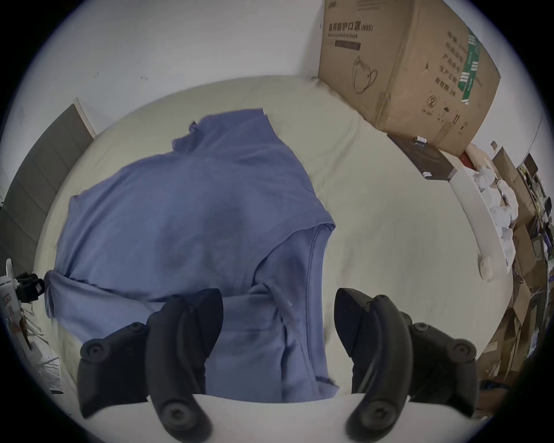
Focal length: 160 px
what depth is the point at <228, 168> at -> Somewhere near 24.7cm.
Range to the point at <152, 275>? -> 15.8cm from the camera.
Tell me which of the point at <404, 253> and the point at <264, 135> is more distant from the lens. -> The point at <264, 135>.
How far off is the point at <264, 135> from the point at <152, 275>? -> I'd say 28.1cm.
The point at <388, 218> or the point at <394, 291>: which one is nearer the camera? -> That would be the point at <394, 291>.
